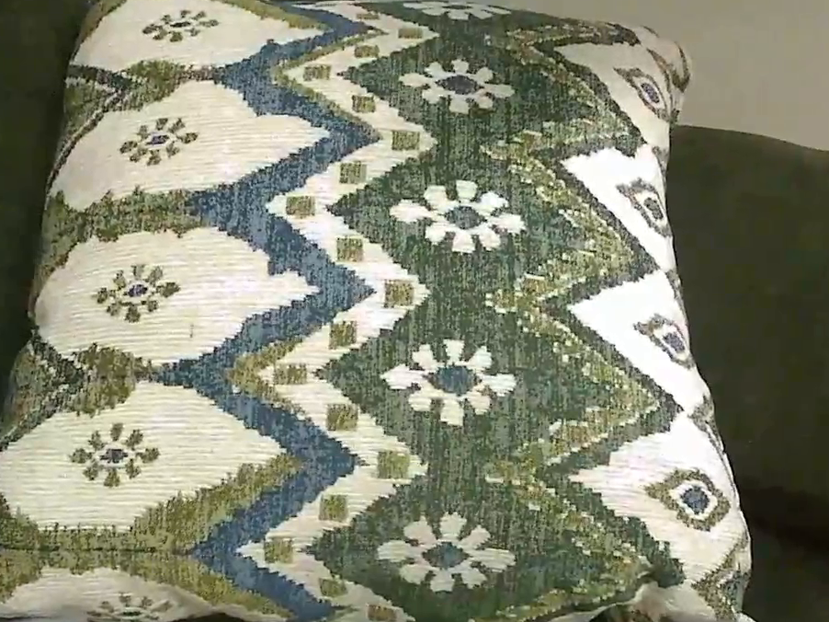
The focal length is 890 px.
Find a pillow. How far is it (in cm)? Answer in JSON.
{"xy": [359, 372], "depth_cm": 41.1}
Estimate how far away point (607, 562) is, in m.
0.41
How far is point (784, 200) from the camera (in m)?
0.60
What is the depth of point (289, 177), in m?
0.44
